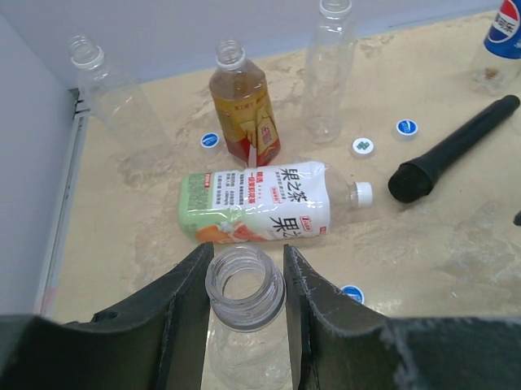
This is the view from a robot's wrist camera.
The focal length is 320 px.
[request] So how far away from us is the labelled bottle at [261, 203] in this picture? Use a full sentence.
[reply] The image puts the labelled bottle at [261, 203] at a depth of 34.9 centimetres.
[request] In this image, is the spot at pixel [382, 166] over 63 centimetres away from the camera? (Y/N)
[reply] N
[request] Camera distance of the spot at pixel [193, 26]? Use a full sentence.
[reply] Seen from the camera, the spot at pixel [193, 26] lies at a depth of 55.3 centimetres.
